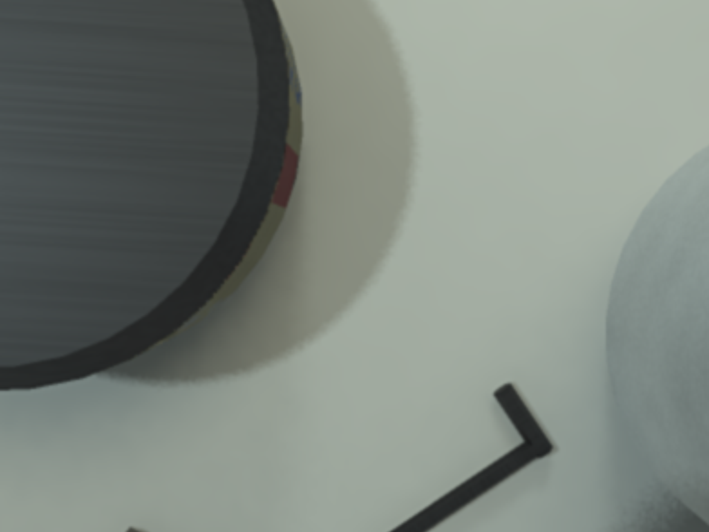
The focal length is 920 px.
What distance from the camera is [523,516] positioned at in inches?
6.53

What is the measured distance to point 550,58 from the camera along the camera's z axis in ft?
0.536

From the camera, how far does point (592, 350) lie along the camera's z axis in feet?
0.541

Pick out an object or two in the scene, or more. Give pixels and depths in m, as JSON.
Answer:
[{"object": "hex key", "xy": [480, 480], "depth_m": 0.162}, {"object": "can", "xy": [33, 104], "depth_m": 0.130}]

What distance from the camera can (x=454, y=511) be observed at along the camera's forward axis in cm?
16.3

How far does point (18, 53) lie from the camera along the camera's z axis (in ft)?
0.426

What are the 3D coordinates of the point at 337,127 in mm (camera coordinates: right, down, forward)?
(-3, -25, 164)

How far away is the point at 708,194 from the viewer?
13.5 centimetres

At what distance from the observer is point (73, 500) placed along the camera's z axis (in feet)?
0.548

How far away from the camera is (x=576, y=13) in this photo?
0.163 m
